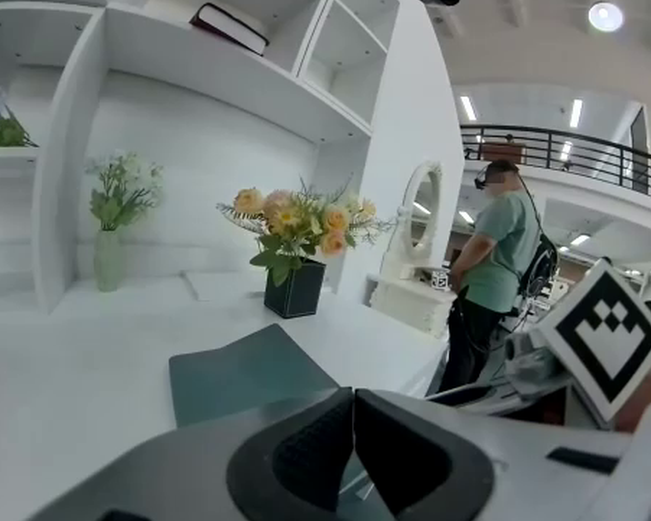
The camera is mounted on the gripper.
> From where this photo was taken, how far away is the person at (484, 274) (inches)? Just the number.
40
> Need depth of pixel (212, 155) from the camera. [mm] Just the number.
570
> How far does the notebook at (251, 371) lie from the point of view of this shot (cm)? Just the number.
25
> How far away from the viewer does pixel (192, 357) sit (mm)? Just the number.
254
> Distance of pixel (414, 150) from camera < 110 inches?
Yes.
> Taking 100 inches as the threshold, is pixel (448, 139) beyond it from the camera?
No.
